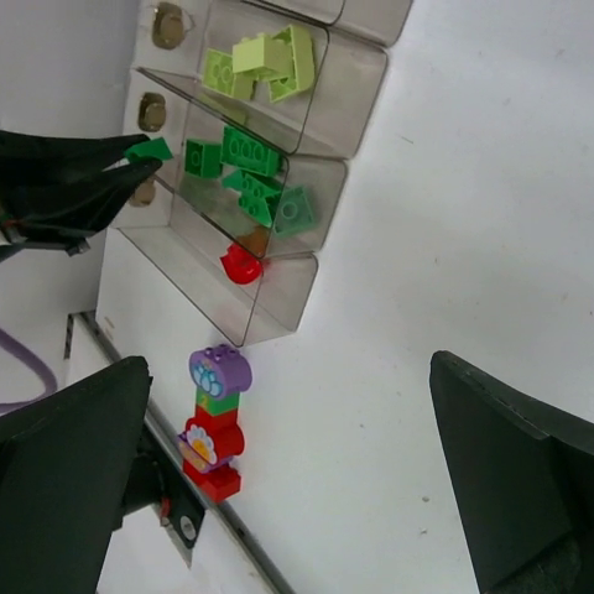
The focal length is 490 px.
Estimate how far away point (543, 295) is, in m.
0.277
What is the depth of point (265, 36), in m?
0.328
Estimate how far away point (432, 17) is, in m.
0.301
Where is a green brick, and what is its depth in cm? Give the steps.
Location: (202, 155)
Edges: (202, 177), (205, 141)
Span in the image = √((205 - 202)² + (177 - 141)²) = 36 px
Real span ≈ 3.2 cm
Depth = focal length · real span / span in the image = 490 · 3.2 / 36 = 43.6 cm
